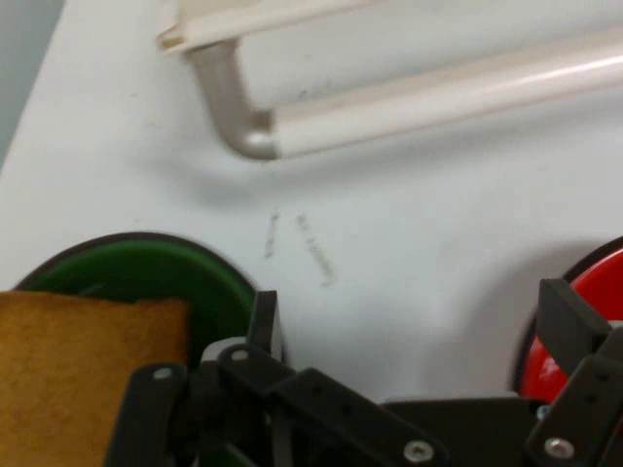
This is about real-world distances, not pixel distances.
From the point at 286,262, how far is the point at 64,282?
0.345 feet

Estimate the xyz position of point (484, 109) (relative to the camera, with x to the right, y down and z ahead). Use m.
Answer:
(0.059, -0.042, 0.202)

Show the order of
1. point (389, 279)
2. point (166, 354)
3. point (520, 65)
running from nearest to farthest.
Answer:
point (520, 65) < point (166, 354) < point (389, 279)

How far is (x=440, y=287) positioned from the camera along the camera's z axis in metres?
0.286

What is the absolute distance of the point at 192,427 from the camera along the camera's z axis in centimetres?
12.0

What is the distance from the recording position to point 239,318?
0.245m

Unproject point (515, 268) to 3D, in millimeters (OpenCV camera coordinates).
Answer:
(97, 17, 283)

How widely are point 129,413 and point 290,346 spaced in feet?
0.590

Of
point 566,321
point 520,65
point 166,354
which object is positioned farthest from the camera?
point 166,354

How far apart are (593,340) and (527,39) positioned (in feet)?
0.708

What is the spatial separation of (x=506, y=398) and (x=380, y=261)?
18.0 centimetres

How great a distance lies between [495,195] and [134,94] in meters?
0.208

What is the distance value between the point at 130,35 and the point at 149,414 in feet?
0.966

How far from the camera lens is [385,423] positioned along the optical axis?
10.0 centimetres

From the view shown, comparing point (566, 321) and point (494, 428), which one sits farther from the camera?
point (566, 321)

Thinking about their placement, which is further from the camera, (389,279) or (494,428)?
(389,279)

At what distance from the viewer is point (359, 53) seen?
0.326 meters

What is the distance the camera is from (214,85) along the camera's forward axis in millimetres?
190

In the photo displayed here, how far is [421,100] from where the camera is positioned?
0.199 m

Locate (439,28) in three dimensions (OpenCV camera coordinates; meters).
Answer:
(0.069, -0.111, 0.322)

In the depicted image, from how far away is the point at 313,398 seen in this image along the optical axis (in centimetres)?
10.9

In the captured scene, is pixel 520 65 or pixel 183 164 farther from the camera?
pixel 183 164

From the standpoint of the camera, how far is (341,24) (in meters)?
0.332
